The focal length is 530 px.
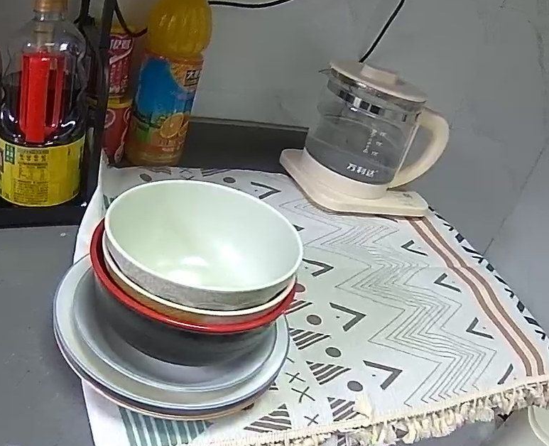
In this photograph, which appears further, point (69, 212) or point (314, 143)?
point (314, 143)

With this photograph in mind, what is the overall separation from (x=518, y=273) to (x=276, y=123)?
2.859ft

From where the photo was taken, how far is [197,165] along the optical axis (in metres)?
0.77

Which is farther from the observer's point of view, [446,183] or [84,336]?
[446,183]

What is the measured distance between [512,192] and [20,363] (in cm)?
129.6

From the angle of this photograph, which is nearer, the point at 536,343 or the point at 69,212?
the point at 69,212

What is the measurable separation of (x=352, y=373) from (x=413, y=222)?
396mm

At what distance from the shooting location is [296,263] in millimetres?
391

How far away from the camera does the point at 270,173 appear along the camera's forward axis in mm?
814

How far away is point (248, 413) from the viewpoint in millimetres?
424

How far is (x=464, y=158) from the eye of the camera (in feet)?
3.83

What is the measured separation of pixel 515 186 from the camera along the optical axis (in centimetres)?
132.8

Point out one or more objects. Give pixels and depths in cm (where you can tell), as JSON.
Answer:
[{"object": "smooth pale green bowl", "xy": [202, 246], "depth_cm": 46.5}, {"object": "black bowl", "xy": [183, 341], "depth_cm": 36.5}, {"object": "glass kettle", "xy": [368, 135]}, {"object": "fringed woven mat", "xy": [390, 306], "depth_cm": 62.6}]

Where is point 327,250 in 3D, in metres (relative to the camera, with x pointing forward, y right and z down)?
(0.683, 0.068, 0.034)

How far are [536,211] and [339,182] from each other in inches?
32.09

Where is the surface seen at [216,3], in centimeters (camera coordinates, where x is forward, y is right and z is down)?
(71.0, -7.3, -31.9)

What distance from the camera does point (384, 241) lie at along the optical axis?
0.75m

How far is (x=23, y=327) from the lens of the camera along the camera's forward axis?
433 millimetres
